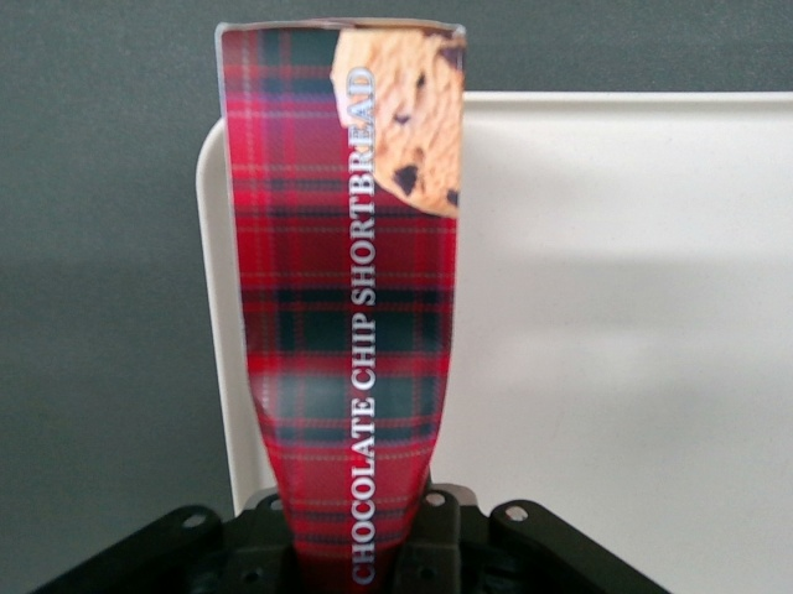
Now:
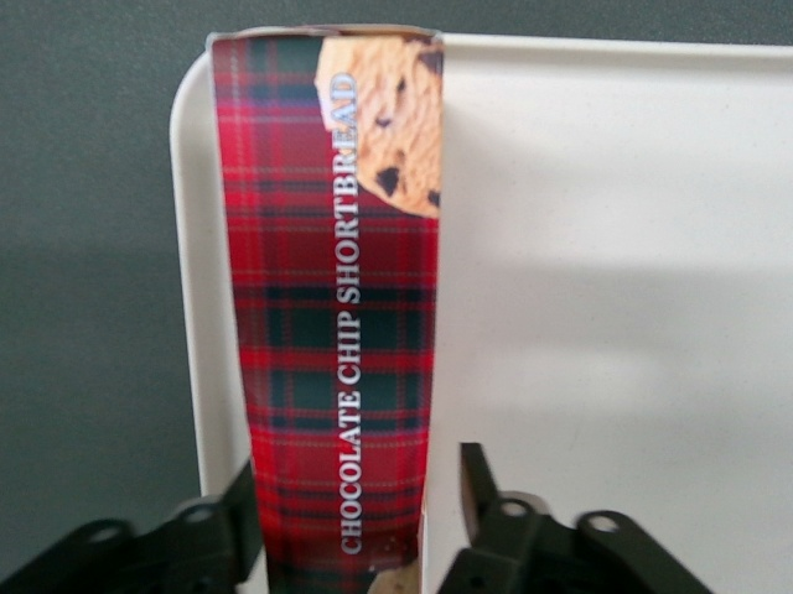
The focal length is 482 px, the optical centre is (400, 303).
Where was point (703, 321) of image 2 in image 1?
[659, 318]
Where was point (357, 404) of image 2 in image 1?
[371, 411]
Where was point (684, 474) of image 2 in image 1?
[652, 451]
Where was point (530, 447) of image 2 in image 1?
[517, 435]
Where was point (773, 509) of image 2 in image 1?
[729, 477]
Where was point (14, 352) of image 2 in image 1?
[60, 376]
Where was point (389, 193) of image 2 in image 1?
moved
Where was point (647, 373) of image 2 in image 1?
[614, 365]
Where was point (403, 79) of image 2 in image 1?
moved
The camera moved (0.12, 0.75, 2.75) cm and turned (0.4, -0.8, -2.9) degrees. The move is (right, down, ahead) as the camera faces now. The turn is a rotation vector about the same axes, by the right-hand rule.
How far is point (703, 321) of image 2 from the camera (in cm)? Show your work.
Same point in image 1: (659, 318)
Lens distortion: small
Corrected for the turn = (659, 318) rotated by (-0.4, 0.8, 2.9) degrees = (667, 335)
Shift in x = 667 − 703 = -36 px
Pixels from centre = 667 − 400 = 267 px
Depth = (focal length × move right − pixels from centre × move ahead) / shift = (482 × 0.12 − 267 × 2.75) / (-36) = (57.84 − 734.25) / (-36) = -676.41 / (-36) = 18.8 cm
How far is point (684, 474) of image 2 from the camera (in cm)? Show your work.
Same point in image 1: (652, 451)
Lens distortion: small
Corrected for the turn = (652, 451) rotated by (-0.4, 0.8, 2.9) degrees = (653, 469)
Shift in x = 653 − 684 = -31 px
Pixels from centre = 653 − 400 = 253 px
Depth = (focal length × move right − pixels from centre × move ahead) / shift = (482 × 0.12 − 253 × 2.75) / (-31) = (57.84 − 695.75) / (-31) = -637.91 / (-31) = 20.6 cm
